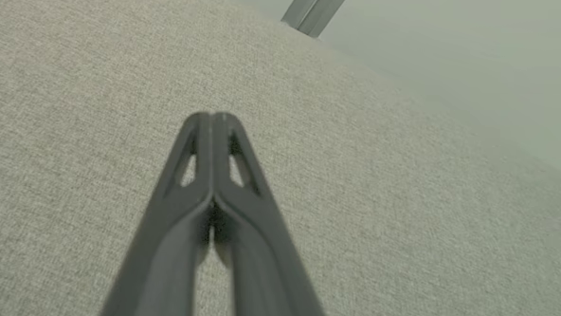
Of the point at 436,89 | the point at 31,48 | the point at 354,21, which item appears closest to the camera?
the point at 31,48

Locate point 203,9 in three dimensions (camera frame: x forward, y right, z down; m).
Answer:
(0.374, -0.063, -0.126)

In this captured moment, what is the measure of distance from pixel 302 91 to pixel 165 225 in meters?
0.29

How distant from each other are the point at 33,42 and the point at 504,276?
1.072 ft

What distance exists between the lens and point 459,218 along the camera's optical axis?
0.35 metres

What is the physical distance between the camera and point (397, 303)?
0.26 meters

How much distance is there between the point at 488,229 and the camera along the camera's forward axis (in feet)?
1.18

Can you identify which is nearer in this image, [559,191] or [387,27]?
[559,191]

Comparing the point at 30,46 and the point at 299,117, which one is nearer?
the point at 30,46

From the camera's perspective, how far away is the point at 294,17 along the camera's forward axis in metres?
0.79

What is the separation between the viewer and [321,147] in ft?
1.04

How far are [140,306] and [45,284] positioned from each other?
5.20 inches

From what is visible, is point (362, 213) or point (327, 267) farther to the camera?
point (362, 213)

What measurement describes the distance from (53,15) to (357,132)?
0.750 feet

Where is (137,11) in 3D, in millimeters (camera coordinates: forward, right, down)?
(313, -101, -105)

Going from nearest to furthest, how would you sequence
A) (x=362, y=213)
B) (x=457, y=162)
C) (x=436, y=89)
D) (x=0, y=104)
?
(x=0, y=104)
(x=362, y=213)
(x=457, y=162)
(x=436, y=89)

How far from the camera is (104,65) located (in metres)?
0.26

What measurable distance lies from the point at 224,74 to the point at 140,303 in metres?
0.26

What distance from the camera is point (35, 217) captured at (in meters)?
0.18

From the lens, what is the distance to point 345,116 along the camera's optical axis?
364 millimetres

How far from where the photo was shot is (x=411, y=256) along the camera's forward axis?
292 mm

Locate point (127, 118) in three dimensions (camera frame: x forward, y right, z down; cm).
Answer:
(24.0, -8.2, -2.1)

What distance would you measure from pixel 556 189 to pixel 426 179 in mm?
225
